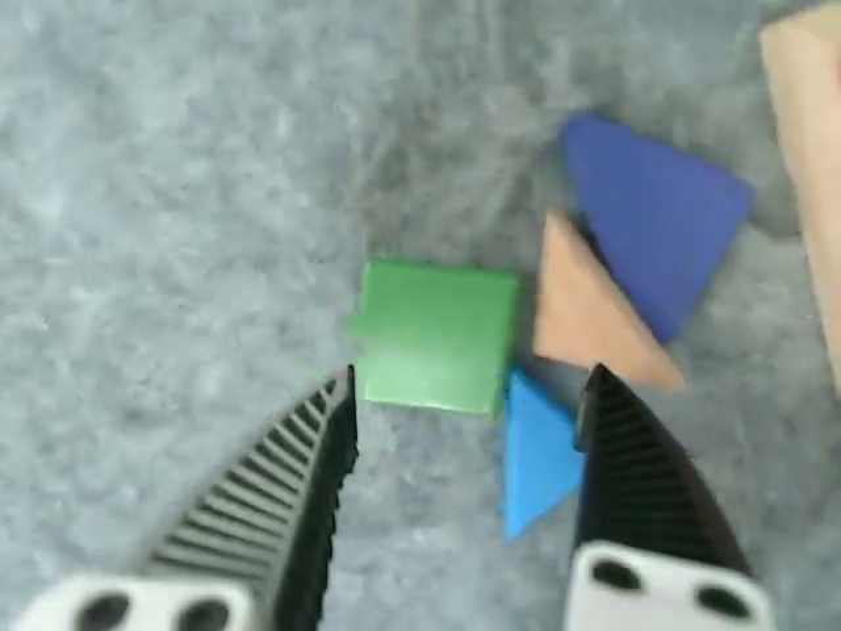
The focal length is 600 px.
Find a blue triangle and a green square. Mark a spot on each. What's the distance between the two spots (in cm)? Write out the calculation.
Blue triangle: at (664, 210), depth ~ 11.8 cm
Green square: at (436, 325), depth ~ 12.6 cm
Gap in the image plane ~ 5.0 cm
Depth gap = 12.6 - 11.8 = 0.8 cm
Total distance = sqrt(gap in the image plane**2 + depth gap**2) = sqrt(5.0**2 + 0.8**2) = 5.1 cm
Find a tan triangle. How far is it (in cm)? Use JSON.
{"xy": [588, 325], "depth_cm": 12.0}
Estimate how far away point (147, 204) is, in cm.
13.1
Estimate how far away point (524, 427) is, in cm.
13.5
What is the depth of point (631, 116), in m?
0.123
